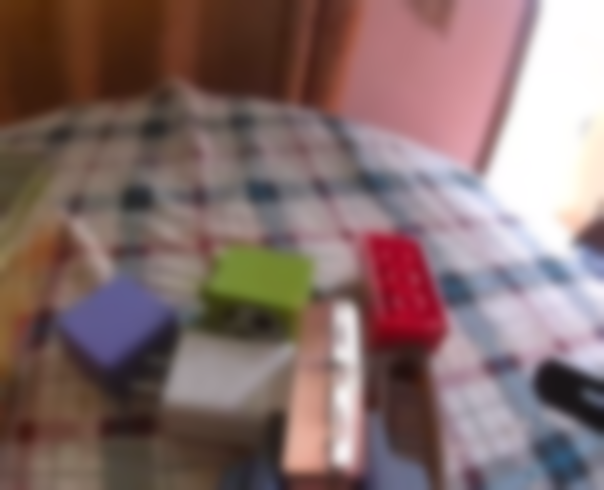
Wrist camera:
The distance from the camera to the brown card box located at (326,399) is 9.8 cm.
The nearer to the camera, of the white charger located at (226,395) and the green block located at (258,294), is the white charger.
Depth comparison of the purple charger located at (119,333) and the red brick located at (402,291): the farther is the red brick.
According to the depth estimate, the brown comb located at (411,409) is 14.7 cm from the camera.
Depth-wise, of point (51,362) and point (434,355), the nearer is point (51,362).
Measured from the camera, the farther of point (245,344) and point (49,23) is point (49,23).
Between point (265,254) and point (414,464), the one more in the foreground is point (414,464).
